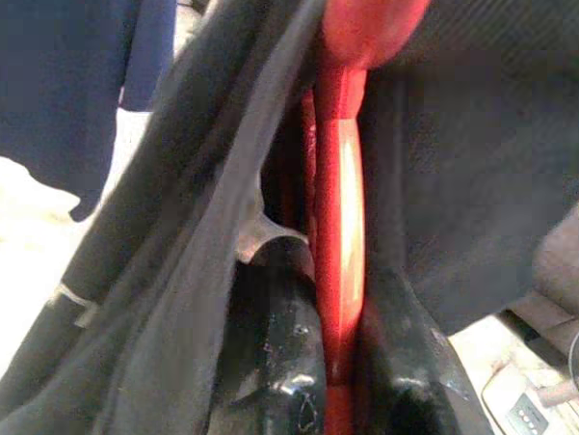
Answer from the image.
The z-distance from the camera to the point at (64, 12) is 19 inches.
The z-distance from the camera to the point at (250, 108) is 3 inches.
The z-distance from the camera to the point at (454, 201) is 4 inches.
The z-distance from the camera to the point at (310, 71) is 3 inches.
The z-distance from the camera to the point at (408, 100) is 4 inches.
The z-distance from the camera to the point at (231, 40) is 3 inches.
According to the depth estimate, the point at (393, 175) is 4 inches from the camera.
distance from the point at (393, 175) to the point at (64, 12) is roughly 22 inches
